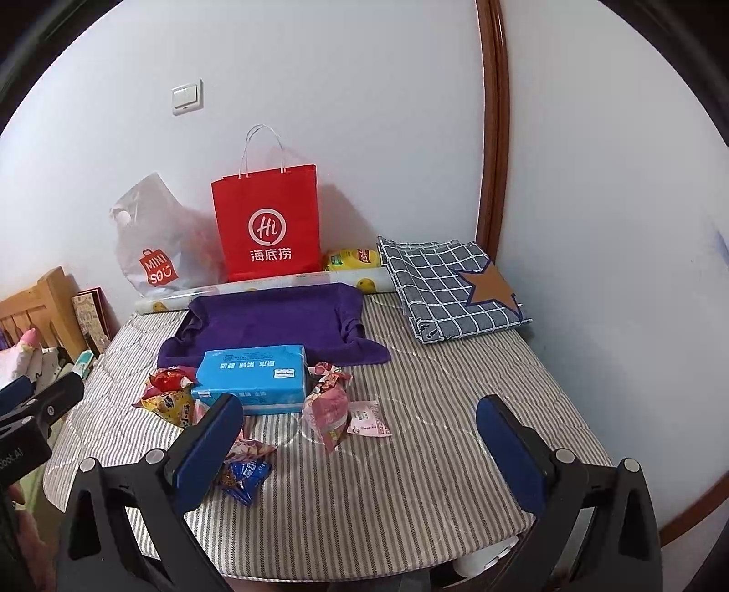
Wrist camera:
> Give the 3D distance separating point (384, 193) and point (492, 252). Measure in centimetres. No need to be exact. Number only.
36
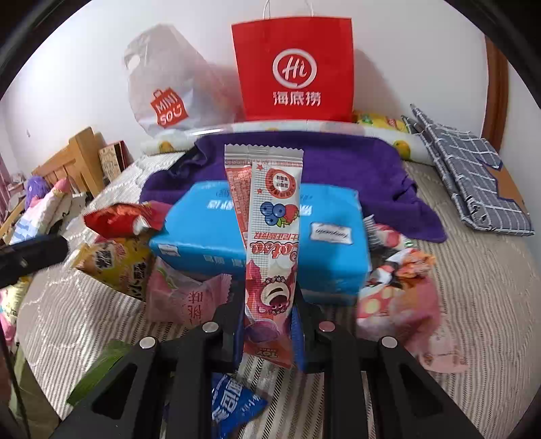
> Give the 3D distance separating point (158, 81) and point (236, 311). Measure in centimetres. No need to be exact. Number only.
48
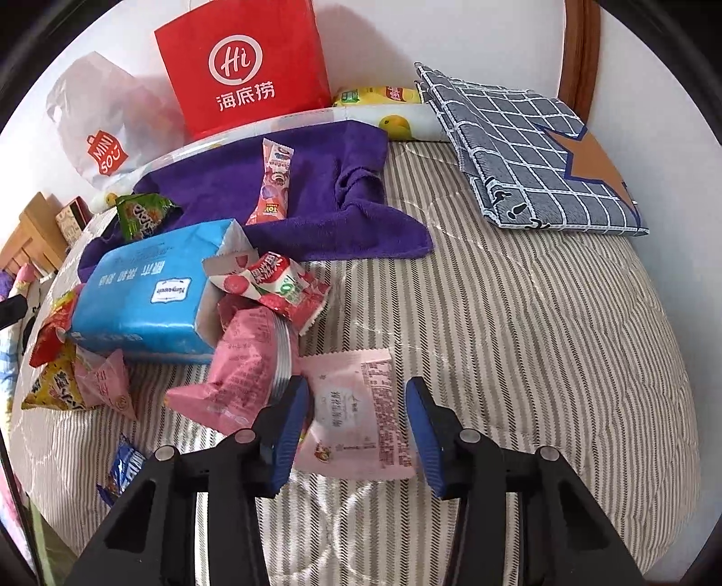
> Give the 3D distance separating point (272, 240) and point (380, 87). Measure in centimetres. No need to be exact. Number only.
37
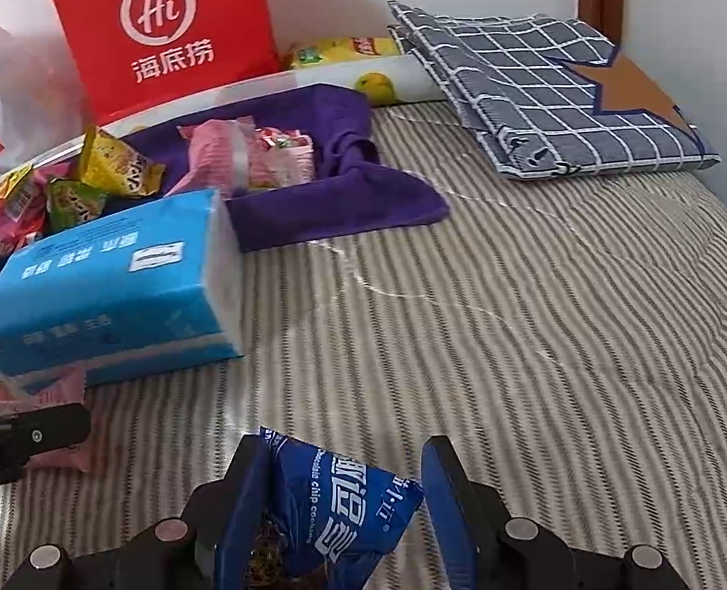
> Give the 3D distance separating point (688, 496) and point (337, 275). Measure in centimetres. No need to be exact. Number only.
22
